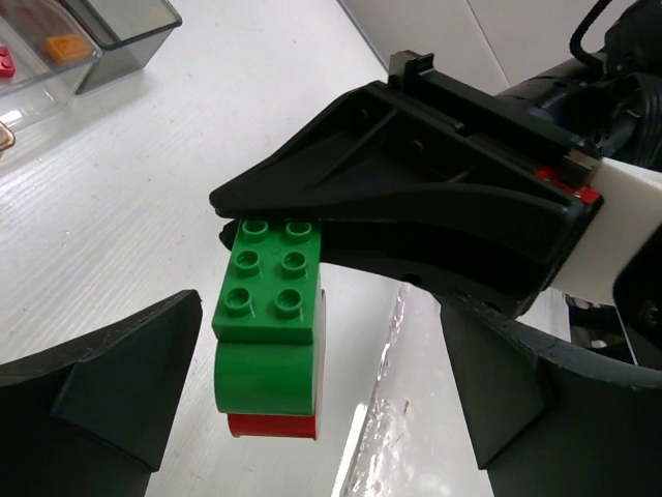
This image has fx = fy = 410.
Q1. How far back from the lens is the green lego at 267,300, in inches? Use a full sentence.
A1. From where the picture was taken, the green lego at 267,300 is about 4.9 inches away.

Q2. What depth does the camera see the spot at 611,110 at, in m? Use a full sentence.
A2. Seen from the camera, the spot at 611,110 lies at a depth of 0.182 meters.

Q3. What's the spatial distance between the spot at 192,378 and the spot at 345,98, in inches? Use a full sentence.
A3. The segment joining the spot at 192,378 and the spot at 345,98 has a length of 9.3 inches.

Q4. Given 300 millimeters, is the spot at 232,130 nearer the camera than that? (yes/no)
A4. No

